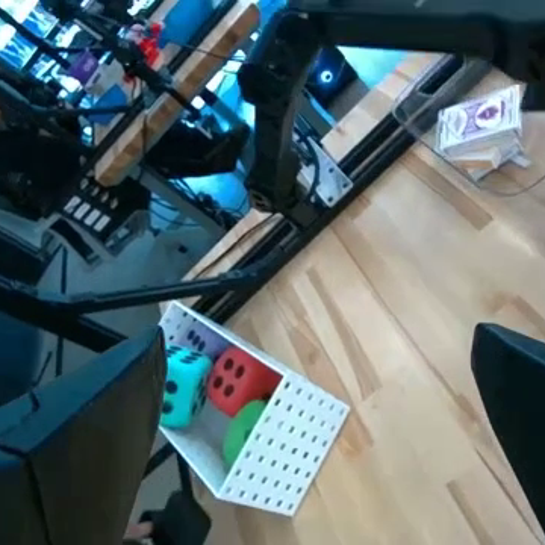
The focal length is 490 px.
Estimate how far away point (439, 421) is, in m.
0.506
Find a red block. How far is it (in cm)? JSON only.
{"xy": [244, 380], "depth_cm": 58.7}
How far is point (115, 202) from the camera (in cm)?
187.2
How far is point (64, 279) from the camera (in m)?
3.565
